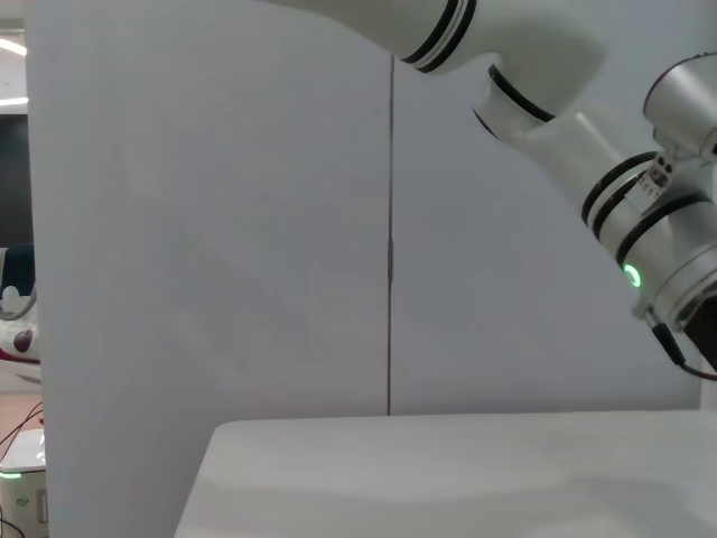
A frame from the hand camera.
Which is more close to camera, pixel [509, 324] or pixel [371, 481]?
pixel [371, 481]

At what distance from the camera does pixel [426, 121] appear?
28.9 inches

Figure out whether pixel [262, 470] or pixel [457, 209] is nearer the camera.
pixel [262, 470]

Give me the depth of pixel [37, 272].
28.2 inches

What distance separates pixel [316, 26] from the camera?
27.9 inches

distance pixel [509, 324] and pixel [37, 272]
20.2 inches

